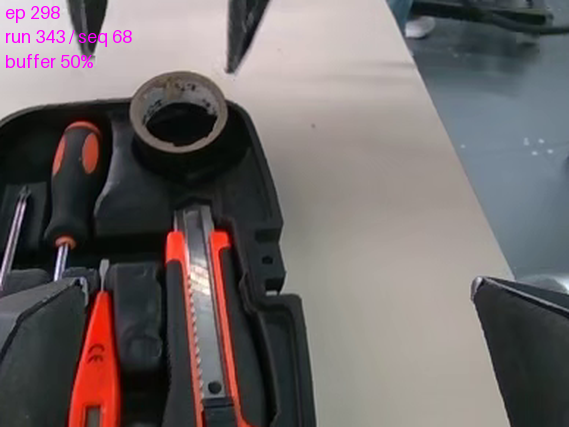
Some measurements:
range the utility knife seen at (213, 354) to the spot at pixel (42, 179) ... 14.6 cm
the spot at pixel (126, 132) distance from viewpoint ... 30.1 cm
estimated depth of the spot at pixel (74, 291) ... 9.2 cm
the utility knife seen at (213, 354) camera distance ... 21.0 cm
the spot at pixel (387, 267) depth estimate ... 27.7 cm
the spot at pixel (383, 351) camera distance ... 24.4 cm
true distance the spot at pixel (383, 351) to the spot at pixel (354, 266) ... 4.7 cm
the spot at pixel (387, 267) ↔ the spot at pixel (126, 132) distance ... 14.9 cm
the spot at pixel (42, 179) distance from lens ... 29.2 cm
